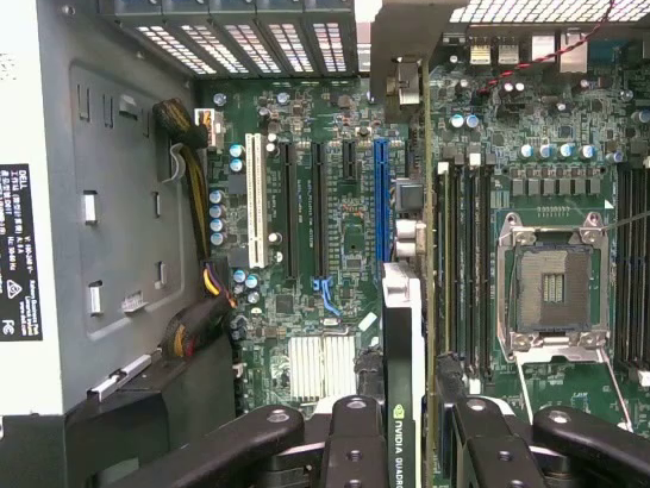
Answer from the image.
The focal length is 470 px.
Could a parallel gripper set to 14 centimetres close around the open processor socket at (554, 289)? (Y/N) Y
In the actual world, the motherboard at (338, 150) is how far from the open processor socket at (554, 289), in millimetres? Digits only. 174
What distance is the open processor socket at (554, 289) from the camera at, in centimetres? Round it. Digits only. 32
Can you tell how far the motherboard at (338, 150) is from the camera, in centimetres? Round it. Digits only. 31
